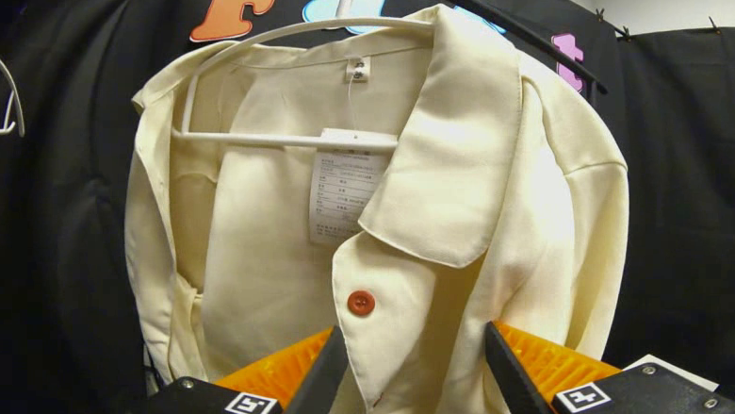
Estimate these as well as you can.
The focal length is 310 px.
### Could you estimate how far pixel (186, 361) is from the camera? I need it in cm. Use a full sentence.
The depth of pixel (186, 361) is 22.9 cm.

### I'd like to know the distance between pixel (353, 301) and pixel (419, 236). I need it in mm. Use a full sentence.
As the crow flies, pixel (353, 301) to pixel (419, 236) is 53 mm.

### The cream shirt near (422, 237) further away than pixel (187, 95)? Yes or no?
no

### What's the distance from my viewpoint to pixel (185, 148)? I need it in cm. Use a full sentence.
Pixel (185, 148) lies at roughly 23.8 cm from the camera.

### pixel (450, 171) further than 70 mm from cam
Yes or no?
yes

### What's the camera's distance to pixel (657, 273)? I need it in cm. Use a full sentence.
Pixel (657, 273) sits 90.0 cm from the camera.

